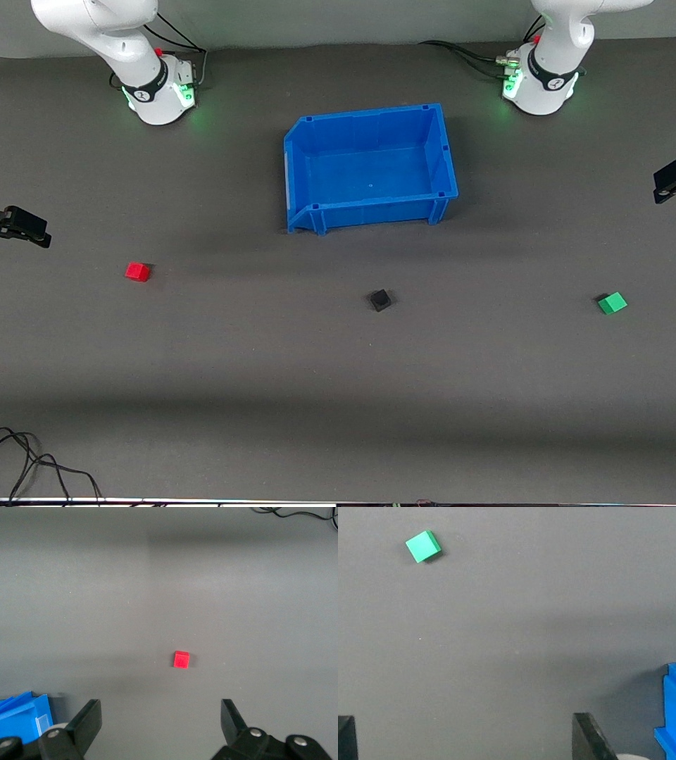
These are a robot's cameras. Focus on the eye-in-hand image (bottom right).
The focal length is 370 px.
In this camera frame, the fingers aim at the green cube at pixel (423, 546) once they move up.
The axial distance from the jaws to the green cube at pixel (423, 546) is 396 mm.
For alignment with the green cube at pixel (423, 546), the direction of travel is left.
